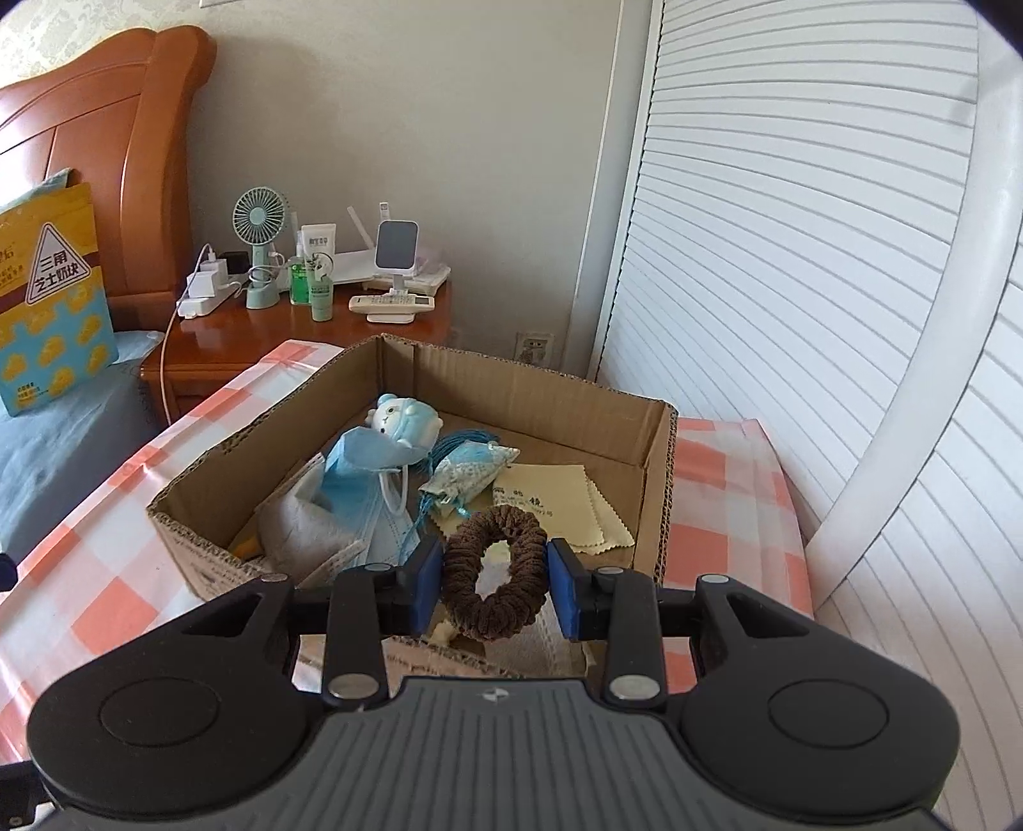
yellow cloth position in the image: (x=563, y=505)
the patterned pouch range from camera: 0.306 m
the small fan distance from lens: 0.700 m
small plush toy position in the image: (x=403, y=416)
